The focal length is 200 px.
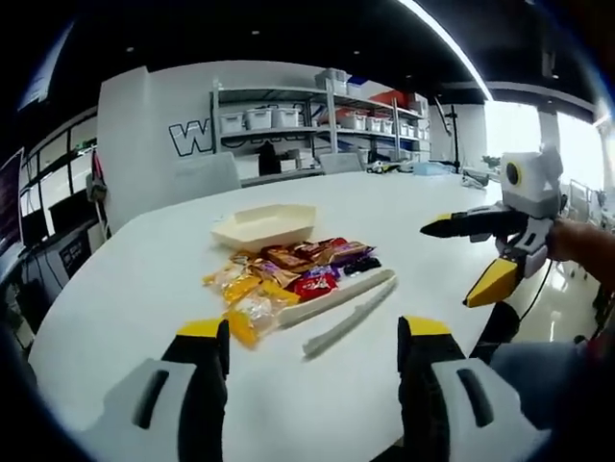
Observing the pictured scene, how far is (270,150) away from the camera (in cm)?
257.9

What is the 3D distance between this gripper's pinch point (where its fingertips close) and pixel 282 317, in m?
0.065

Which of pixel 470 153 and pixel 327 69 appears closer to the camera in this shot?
pixel 327 69

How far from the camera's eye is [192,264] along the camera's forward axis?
297 millimetres

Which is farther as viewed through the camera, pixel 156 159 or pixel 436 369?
pixel 156 159

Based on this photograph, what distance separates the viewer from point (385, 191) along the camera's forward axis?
75.0 centimetres

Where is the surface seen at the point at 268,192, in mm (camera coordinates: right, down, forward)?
(-192, -172, 886)

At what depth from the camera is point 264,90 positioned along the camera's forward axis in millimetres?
2045

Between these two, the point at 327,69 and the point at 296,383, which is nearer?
the point at 296,383

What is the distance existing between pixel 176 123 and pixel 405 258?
2.923 m

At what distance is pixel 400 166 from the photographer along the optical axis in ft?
4.602

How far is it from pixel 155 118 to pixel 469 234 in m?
3.053

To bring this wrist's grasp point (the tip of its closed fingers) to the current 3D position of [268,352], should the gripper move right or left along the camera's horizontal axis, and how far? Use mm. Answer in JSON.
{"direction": "left", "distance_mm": 33}

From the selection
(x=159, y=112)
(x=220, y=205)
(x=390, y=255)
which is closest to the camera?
(x=390, y=255)

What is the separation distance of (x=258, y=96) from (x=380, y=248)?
2775mm

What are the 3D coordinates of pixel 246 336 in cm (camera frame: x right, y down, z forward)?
(-5.6, 9.0, 15.2)

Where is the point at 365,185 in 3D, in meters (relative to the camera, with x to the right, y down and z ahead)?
(0.249, -0.212, 0.899)

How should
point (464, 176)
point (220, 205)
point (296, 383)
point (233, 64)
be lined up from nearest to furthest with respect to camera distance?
1. point (296, 383)
2. point (220, 205)
3. point (464, 176)
4. point (233, 64)

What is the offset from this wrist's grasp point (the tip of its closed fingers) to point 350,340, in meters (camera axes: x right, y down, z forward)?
(0.035, 0.042, 0.029)

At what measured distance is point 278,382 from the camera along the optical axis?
0.386ft

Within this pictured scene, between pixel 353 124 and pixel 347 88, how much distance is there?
62.5cm

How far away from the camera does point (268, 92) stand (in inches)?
84.56

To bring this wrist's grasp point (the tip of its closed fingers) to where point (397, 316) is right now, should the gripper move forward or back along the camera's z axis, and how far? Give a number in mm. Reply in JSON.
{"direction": "forward", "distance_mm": 48}

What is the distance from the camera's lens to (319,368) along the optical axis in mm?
130

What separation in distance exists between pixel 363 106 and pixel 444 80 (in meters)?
2.470

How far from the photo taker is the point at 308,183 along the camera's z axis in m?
1.070

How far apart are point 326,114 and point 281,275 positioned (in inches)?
130.29
